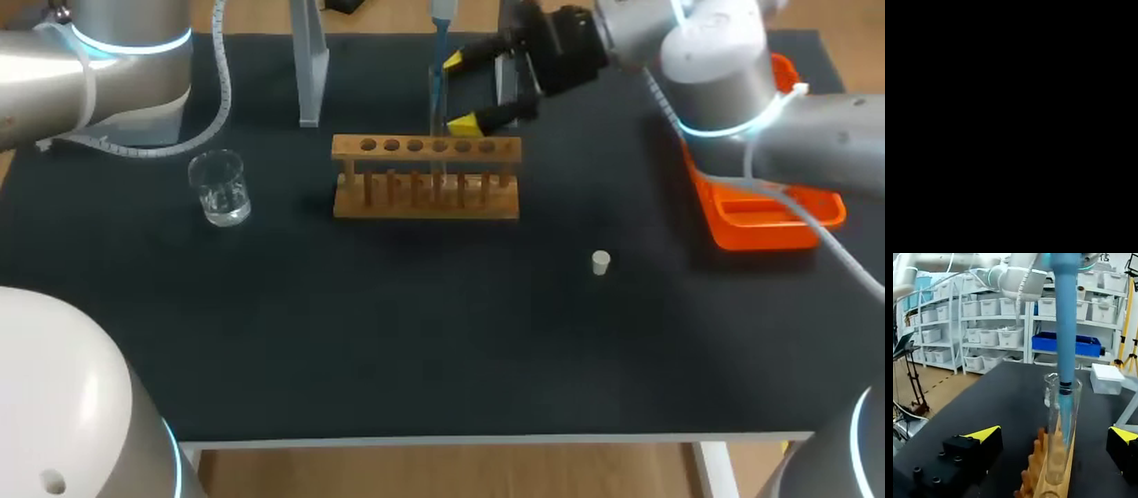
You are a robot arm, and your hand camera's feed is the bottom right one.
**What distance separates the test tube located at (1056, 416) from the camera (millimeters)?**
94 millimeters

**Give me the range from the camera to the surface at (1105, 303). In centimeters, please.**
121.7 centimeters

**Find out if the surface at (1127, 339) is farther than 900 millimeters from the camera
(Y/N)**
Y

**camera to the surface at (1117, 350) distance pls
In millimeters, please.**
1774 millimeters

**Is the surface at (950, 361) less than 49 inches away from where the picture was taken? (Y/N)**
N

